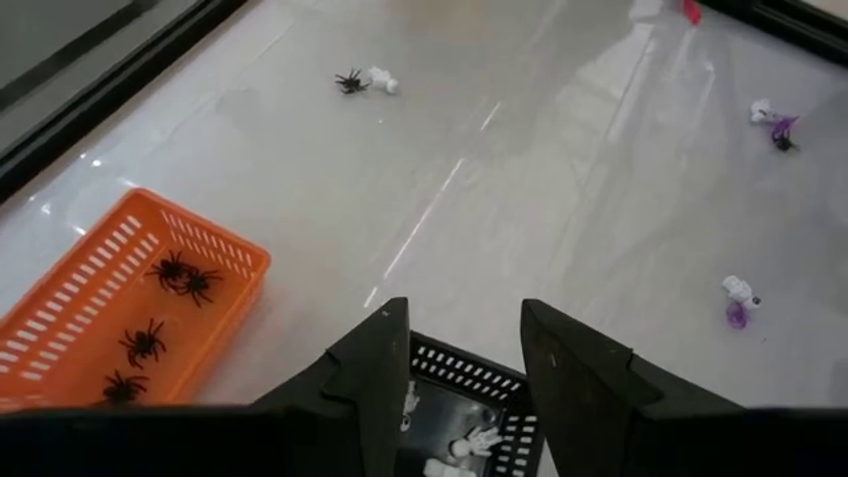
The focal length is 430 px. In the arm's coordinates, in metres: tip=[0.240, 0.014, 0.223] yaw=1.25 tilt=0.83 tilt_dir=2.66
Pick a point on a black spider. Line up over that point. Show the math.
Black spider: at (139, 345)
Where the gripper would land: (390, 408)
Offset right in the picture ~ -0.179 m
Offset up in the picture ~ 0.038 m
Picture right, in the arm's axes = (cos(yaw), sin(yaw)) = (cos(1.25), sin(1.25)) = (0.315, 0.949)
Picture up, in the arm's axes = (-sin(yaw), cos(yaw)) = (-0.949, 0.315)
Move = offset right * picture right + offset up * picture up = -0.179 * (0.315, 0.949) + 0.038 * (-0.949, 0.315) = (-0.092, -0.158) m
Target = tip + move = (0.240, 0.014) + (-0.092, -0.158) = (0.148, -0.144) m
Distance to move = sqrt((-0.092)**2 + (-0.158)**2) = 0.183 m
Lined up before moving (within 0.02 m)? 0.183 >= 0.02, so no
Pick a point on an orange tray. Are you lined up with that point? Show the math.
Orange tray: at (96, 298)
Where the gripper would land: (390, 408)
Offset right in the picture ~ -0.209 m
Offset up in the picture ~ 0.067 m
Picture right, in the arm's axes = (cos(yaw), sin(yaw)) = (cos(1.25), sin(1.25)) = (0.315, 0.949)
Picture up, in the arm's axes = (-sin(yaw), cos(yaw)) = (-0.949, 0.315)
Move = offset right * picture right + offset up * picture up = -0.209 * (0.315, 0.949) + 0.067 * (-0.949, 0.315) = (-0.129, -0.177) m
Target = tip + move = (0.240, 0.014) + (-0.129, -0.177) = (0.111, -0.163) m
Distance to move = sqrt((-0.129)**2 + (-0.177)**2) = 0.219 m
Lined up (within 0.02 m)? 0.219 >= 0.02, so no
